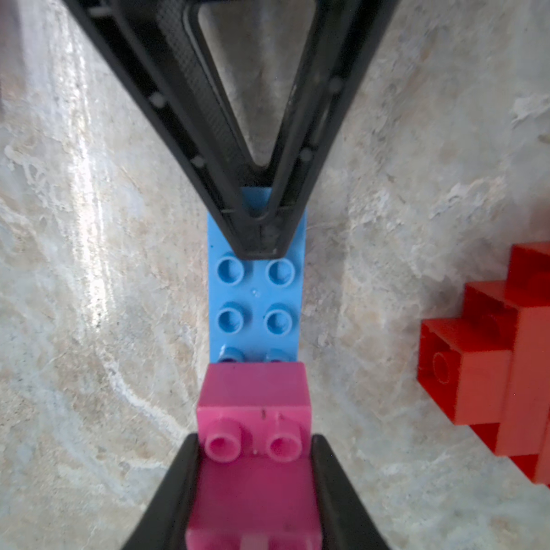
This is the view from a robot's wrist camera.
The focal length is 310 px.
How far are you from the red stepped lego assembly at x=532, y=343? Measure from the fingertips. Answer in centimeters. 10.9
